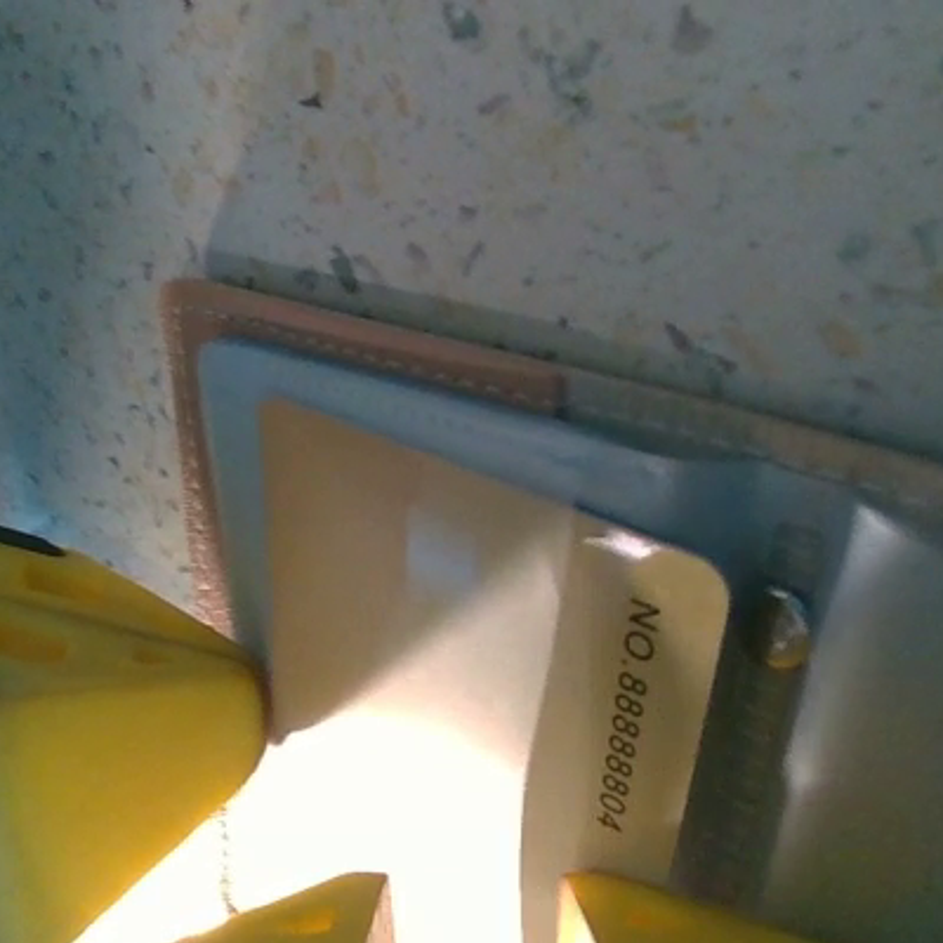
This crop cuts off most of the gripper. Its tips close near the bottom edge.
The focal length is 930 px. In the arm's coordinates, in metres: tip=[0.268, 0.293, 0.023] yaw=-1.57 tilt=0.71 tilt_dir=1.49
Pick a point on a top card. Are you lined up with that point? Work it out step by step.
Top card: pixel (640, 710)
Where the gripper would land if lowered vertically: (513, 888)
Error right in the picture ≈ 0.014 m
Error up in the picture ≈ 0.027 m
Picture right, in the arm's axes = (cos(yaw), sin(yaw)) = (cos(-1.57), sin(-1.57)) = (0.001, -1.000)
Picture up, in the arm's axes = (-sin(yaw), cos(yaw)) = (1.000, 0.001)
Move = error right * picture right + error up * picture up = 0.014 * (0.001, -1.000) + 0.027 * (1.000, 0.001) = (0.027, -0.014) m
Goal = tip + move = (0.268, 0.293) + (0.027, -0.014) = (0.295, 0.279) m
Distance to move = sqrt(0.027^2 + (-0.014)^2) = 0.030 m
Lined up (within 0.02 m)? 0.030 >= 0.02, so no
